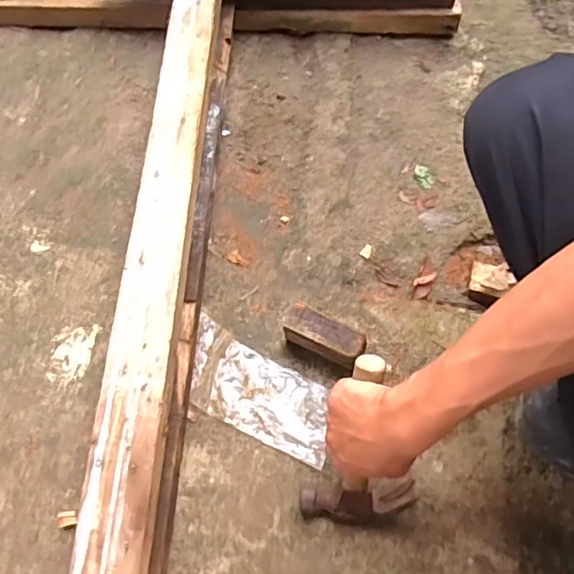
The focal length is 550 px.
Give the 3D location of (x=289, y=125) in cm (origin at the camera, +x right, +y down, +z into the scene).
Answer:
(0.4, -24.5, 83.5)

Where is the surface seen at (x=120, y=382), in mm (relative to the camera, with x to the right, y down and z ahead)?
(-163, 93, 537)

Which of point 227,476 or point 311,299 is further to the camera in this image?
point 311,299

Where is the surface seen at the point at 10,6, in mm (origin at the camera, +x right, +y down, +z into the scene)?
(-446, -452, 907)

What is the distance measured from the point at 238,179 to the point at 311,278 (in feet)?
0.633

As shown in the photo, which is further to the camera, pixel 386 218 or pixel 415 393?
pixel 386 218

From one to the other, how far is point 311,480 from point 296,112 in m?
0.546

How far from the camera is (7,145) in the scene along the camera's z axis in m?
0.852

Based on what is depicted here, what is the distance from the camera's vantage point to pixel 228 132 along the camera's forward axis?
0.838 meters

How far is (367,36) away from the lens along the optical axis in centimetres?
90.1

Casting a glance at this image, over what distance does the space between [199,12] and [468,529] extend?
73.5 cm

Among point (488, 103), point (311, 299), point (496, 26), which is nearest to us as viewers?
point (488, 103)

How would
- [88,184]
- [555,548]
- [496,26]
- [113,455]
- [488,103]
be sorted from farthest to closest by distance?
[496,26] → [88,184] → [555,548] → [113,455] → [488,103]

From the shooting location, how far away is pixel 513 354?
37.1 centimetres

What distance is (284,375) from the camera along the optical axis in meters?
0.689

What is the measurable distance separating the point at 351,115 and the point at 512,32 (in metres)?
0.330

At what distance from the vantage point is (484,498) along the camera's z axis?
0.619 metres

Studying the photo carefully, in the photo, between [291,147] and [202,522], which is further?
[291,147]

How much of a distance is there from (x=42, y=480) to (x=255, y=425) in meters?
0.256

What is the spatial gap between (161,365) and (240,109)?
0.472 m

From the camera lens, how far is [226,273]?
0.746 metres

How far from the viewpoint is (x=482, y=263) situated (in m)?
0.770

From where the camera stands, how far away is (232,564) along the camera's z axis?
603 millimetres
